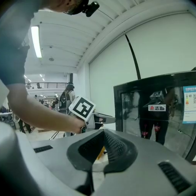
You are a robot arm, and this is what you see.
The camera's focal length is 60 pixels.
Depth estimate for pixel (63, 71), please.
It's 260.2 cm away.

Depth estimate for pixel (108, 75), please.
It's 139.7 cm away.

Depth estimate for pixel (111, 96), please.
It's 133.3 cm away.

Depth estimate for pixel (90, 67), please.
It's 212.7 cm away.

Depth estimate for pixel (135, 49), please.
It's 78.3 cm away.

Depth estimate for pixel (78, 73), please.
It's 275.9 cm away.

